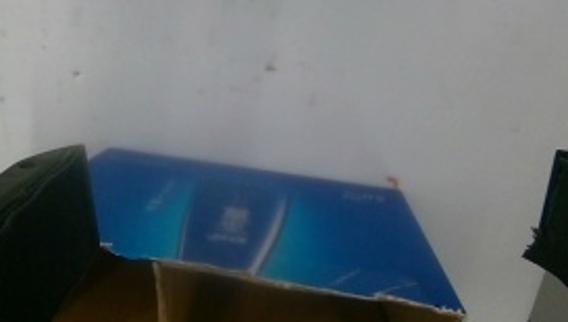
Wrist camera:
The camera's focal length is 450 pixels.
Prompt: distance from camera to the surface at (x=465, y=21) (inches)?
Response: approx. 13.2 in

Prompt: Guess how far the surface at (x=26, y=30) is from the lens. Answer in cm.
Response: approx. 34.5 cm

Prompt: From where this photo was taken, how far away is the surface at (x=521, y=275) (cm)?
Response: approx. 39.8 cm

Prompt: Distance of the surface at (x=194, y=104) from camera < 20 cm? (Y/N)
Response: N

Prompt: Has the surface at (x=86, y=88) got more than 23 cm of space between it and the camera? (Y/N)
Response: Y

